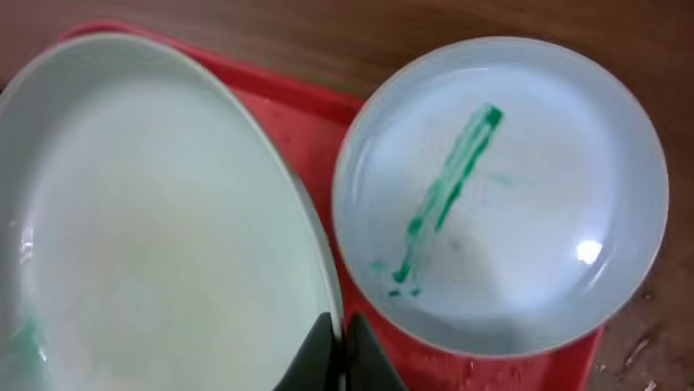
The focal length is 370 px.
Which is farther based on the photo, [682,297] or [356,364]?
[682,297]

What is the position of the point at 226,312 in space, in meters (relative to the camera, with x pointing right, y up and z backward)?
(-0.035, -0.034, -0.106)

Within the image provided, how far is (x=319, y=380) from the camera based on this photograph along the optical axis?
6.1 centimetres

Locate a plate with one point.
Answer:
[154, 219]

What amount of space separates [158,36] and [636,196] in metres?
0.326

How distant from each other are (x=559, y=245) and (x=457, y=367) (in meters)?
0.101

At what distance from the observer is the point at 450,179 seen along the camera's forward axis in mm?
232

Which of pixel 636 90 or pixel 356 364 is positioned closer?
pixel 356 364

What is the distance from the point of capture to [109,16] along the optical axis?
0.856 ft

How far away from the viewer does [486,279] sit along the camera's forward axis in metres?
0.236

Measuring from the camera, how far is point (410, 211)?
0.772ft

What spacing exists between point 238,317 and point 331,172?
0.153m

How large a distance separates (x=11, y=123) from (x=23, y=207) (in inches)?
1.14

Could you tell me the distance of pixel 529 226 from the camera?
23.0 centimetres

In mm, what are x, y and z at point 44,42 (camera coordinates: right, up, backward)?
(-223, 113, -262)

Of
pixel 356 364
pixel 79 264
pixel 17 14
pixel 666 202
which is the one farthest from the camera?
pixel 17 14

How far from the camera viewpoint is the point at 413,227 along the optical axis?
0.236m

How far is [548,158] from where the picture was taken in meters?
0.225
